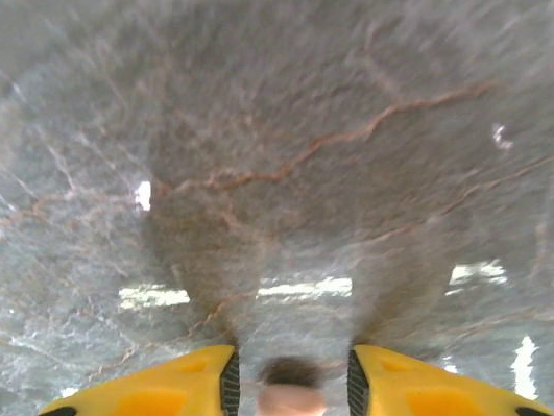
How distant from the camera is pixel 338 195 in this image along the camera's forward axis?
0.06 m

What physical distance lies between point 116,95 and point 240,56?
0.061 ft

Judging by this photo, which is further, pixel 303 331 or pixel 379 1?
pixel 303 331

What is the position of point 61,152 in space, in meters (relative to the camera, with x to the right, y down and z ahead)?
(-0.033, -0.009, 0.064)

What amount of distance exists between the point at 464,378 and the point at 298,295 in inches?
1.31

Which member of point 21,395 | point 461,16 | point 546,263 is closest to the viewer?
point 461,16

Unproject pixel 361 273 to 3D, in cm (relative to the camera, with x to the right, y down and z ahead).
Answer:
(1.6, 1.2, 7.4)

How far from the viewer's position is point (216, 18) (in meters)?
0.05

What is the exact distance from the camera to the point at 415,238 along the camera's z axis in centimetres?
6.8

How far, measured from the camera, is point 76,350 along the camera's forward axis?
100mm

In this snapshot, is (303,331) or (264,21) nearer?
(264,21)

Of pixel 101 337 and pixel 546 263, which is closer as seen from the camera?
pixel 546 263

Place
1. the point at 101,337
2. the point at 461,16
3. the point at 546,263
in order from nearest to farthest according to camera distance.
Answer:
1. the point at 461,16
2. the point at 546,263
3. the point at 101,337

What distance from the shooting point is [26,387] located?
4.46 inches

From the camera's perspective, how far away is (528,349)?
85 millimetres

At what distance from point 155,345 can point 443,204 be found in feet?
0.23

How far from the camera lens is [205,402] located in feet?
0.21

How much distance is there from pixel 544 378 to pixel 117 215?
99 millimetres

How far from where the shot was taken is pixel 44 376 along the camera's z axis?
0.11m

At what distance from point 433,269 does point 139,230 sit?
5.3cm

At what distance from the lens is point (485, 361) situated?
88mm

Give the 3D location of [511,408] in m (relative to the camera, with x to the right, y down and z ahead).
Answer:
(0.036, 0.031, 0.061)

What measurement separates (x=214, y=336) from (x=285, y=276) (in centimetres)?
2.6
